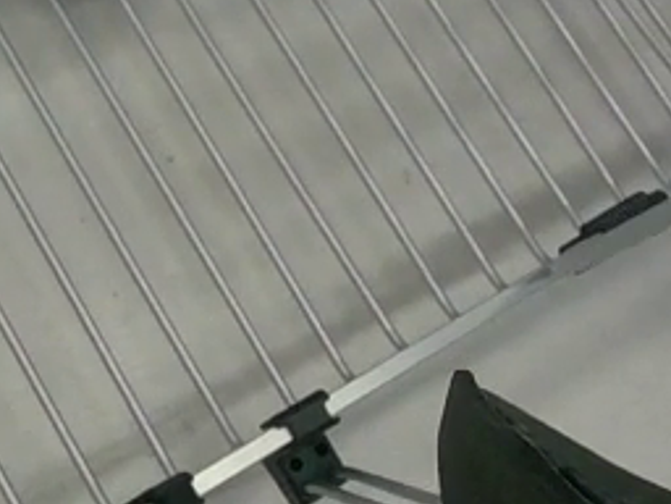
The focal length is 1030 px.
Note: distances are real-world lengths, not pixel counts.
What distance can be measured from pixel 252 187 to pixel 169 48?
6.7 centimetres

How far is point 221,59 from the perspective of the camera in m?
0.418

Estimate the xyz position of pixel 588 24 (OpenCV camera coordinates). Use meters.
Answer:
(0.116, -0.105, 0.500)

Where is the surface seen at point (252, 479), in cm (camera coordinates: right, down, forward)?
(-3.1, 8.3, 37.1)

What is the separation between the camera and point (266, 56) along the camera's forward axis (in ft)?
1.410

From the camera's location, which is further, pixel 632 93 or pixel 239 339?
pixel 632 93

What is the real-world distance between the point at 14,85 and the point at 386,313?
171 mm

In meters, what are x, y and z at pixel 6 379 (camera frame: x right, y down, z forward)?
(-0.115, 0.045, 0.346)

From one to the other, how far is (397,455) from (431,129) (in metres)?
0.141

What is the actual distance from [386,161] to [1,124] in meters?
0.159

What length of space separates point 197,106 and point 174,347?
0.333ft

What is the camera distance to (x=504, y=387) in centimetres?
42.5

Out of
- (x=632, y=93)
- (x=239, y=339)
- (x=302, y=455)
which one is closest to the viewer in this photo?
(x=302, y=455)

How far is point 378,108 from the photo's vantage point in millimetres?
443

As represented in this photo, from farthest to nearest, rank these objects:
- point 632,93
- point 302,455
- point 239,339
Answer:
point 632,93 → point 239,339 → point 302,455

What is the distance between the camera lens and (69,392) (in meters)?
0.353

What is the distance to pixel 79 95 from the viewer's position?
39.2 cm

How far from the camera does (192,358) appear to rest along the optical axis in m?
0.375

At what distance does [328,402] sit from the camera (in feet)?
1.038

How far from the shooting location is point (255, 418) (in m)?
0.378

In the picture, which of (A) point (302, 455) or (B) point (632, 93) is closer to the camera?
(A) point (302, 455)

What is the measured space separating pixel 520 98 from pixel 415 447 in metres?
0.167
